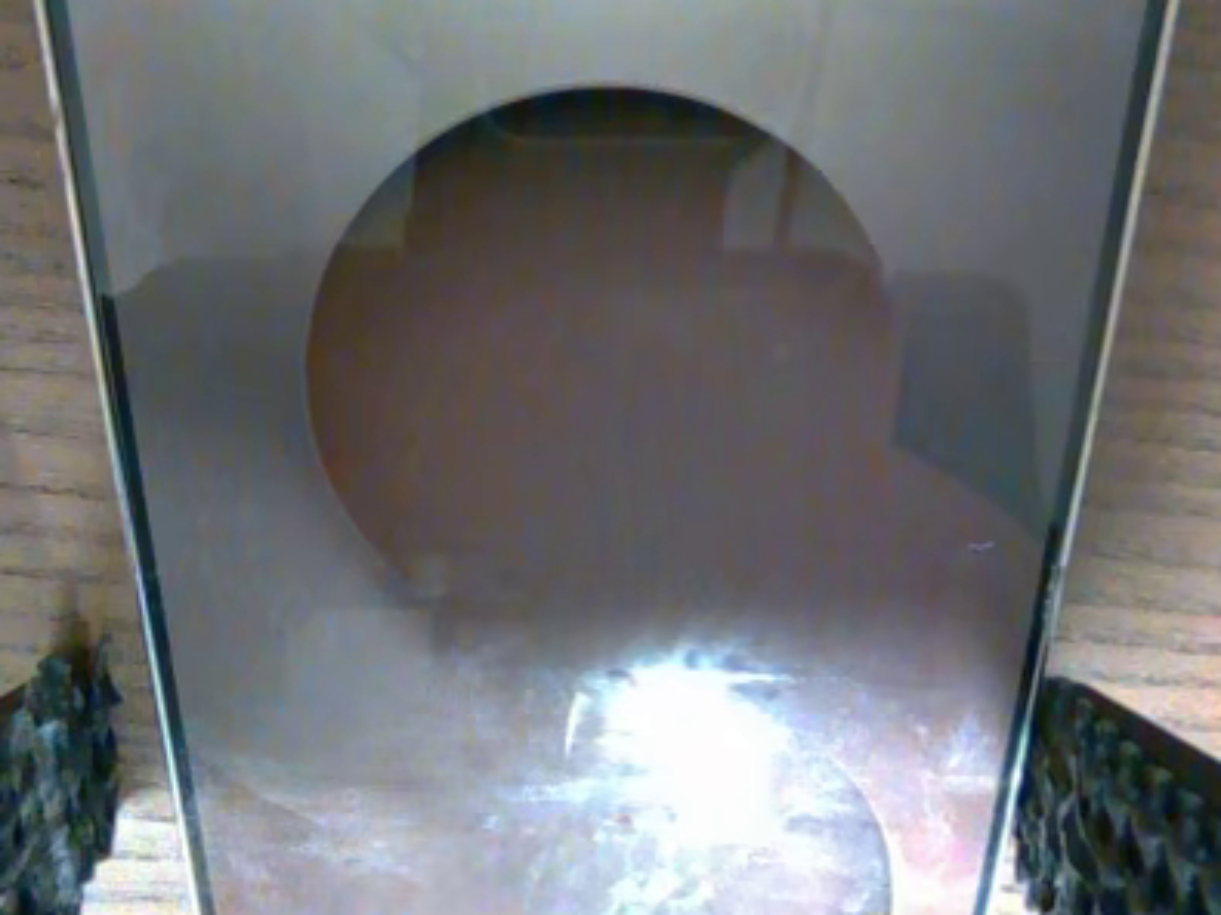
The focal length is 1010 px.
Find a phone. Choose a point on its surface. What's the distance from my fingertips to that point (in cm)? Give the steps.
Where the fingertips would meet: pixel (573, 737), depth ~ 9.5 cm
Phone: pixel (607, 131), depth ~ 7.9 cm
Ahead = object depth - fingertip depth = 7.9 - 9.5 = -1.6 cm
Right of the fingertips ~ 0.3 cm
Down from the fingertips ~ -5.3 cm
Straight-line distance = sqrt(ahead**2 + right**2 + down**2) = sqrt((-1.6)**2 + 0.3**2 + (-5.3)**2) = 5.5 cm
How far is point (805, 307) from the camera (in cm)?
8.4
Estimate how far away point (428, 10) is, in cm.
7.5
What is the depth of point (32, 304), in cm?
8.3
